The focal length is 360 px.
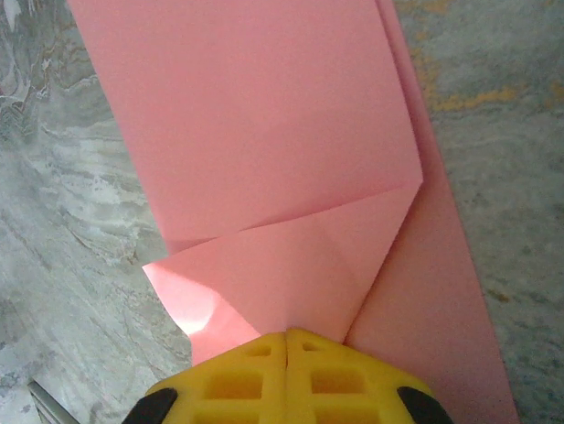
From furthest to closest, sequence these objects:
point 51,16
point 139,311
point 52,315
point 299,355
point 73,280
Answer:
1. point 52,315
2. point 73,280
3. point 139,311
4. point 51,16
5. point 299,355

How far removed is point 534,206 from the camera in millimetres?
50

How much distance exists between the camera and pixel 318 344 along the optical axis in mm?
81

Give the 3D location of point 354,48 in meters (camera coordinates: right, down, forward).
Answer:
(0.012, -0.028, 0.060)

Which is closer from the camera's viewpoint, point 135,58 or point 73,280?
point 135,58

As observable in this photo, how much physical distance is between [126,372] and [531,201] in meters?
0.22

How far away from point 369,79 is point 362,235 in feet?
0.09

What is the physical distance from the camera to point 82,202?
0.17 m

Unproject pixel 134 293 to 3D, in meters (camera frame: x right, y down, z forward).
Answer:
(-0.066, 0.036, 0.159)

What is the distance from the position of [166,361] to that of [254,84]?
0.13 m

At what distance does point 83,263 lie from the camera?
0.20m

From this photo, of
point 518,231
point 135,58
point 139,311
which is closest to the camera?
point 518,231

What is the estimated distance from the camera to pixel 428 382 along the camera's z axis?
6.9 cm

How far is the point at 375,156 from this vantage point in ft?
0.21

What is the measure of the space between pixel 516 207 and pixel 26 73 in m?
0.21

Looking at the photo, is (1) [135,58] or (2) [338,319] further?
(1) [135,58]

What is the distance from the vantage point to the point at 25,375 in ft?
1.92

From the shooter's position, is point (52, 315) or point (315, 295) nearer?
point (315, 295)

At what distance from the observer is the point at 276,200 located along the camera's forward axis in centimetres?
8.3

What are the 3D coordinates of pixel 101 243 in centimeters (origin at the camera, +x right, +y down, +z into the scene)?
(-8.5, 1.5, 16.8)

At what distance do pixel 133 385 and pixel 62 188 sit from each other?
0.12 m

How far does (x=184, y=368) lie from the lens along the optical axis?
14.6 cm

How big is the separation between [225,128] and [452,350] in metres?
0.07
